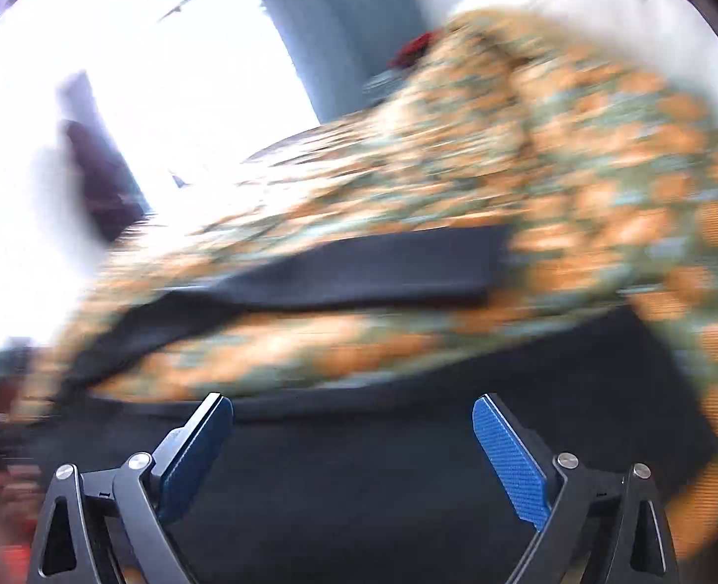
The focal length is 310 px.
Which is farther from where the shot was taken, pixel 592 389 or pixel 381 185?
pixel 381 185

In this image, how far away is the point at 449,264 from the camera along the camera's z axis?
0.874 feet

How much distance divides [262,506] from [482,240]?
0.297 m

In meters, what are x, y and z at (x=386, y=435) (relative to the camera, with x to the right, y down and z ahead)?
(0.017, 0.085, 0.167)

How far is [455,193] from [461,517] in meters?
0.390

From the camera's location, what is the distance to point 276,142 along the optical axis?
1.534 metres

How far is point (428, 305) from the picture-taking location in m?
0.244

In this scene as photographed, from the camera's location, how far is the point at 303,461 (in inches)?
6.88

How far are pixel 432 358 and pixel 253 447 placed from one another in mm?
151

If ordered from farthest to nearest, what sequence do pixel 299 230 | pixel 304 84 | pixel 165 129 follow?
pixel 165 129
pixel 304 84
pixel 299 230

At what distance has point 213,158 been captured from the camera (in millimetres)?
2617

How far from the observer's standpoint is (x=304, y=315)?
0.298 meters

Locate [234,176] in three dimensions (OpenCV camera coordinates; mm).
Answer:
(-592, -564, 1301)

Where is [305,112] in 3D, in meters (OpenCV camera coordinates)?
(-0.432, -1.508, 2.195)

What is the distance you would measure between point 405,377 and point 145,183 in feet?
10.469

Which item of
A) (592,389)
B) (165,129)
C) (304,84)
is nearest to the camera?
(592,389)

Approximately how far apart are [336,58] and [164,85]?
68.27 inches

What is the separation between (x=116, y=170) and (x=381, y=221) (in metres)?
2.678

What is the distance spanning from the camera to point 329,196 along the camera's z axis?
0.573 m

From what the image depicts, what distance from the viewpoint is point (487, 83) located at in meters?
0.583

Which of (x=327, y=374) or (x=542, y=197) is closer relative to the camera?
(x=327, y=374)

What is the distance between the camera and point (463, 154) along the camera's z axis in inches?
19.50
